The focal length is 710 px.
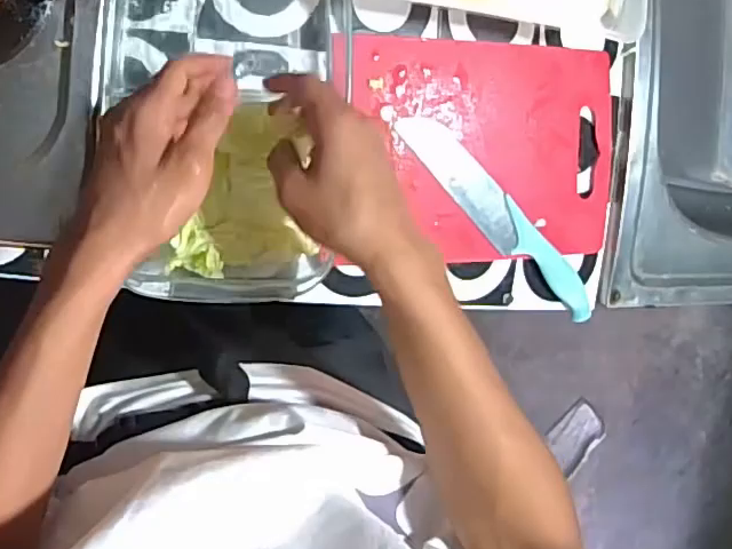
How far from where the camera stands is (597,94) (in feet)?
2.026

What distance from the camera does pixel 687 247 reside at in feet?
2.297

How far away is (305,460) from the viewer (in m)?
0.402

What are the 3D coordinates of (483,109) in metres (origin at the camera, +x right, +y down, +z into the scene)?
(0.102, -0.133, 0.577)

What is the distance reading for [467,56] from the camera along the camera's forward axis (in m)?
0.563

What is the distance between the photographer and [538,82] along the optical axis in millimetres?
593

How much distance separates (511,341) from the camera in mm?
1624

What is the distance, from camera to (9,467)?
1.068 ft

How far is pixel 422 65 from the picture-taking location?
555 millimetres

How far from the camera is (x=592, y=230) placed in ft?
2.112
